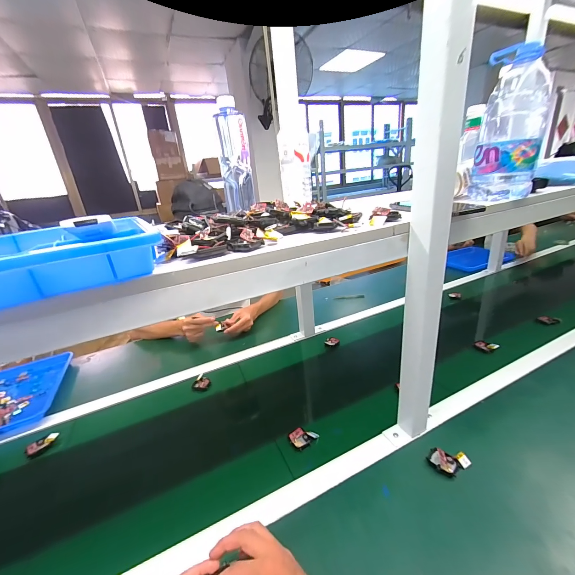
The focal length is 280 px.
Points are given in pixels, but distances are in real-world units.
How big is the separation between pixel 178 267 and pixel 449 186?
36.5 cm

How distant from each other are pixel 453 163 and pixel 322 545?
0.567 meters

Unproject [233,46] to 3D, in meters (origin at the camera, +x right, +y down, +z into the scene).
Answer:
(-0.410, -1.850, 2.138)

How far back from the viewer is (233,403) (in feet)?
3.812

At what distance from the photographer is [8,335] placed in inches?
10.00

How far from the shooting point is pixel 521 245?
3.926 ft

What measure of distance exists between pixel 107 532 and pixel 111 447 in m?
0.242

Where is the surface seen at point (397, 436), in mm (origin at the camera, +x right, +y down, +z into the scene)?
(212, 289, 539)

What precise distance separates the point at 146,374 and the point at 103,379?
0.404 ft

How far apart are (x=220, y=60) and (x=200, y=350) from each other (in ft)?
7.899

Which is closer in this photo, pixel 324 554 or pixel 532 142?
pixel 324 554

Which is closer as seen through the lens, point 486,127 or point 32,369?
point 486,127

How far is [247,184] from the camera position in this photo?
0.561m

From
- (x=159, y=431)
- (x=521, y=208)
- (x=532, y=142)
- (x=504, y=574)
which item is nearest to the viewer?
(x=504, y=574)

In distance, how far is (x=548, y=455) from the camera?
0.482m

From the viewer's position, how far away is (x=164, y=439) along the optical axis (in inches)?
28.03

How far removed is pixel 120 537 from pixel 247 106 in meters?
2.695

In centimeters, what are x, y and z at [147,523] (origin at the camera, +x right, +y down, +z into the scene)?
(-23.9, 40.4, 47.7)

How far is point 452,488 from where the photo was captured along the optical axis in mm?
453

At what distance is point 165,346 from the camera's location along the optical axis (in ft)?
3.203

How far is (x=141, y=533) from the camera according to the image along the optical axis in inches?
18.30

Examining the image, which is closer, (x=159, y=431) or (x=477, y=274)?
(x=159, y=431)

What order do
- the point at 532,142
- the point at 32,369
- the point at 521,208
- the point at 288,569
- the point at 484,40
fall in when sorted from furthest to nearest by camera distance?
the point at 484,40, the point at 32,369, the point at 521,208, the point at 532,142, the point at 288,569
